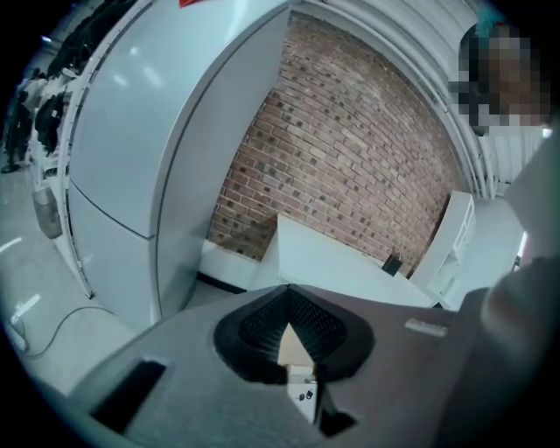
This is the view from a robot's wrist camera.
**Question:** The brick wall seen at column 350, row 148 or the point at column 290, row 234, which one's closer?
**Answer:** The point at column 290, row 234

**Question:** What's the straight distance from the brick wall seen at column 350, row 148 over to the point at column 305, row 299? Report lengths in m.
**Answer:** About 0.986 m

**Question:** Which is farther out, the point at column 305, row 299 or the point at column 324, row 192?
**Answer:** The point at column 324, row 192

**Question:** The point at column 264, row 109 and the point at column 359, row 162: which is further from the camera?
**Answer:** The point at column 359, row 162

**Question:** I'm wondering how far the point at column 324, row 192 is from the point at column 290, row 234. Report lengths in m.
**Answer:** About 0.424 m

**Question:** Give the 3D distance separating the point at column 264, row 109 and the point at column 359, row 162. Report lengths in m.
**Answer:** About 0.714 m

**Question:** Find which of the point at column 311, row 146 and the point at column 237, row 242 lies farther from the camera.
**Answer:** The point at column 237, row 242

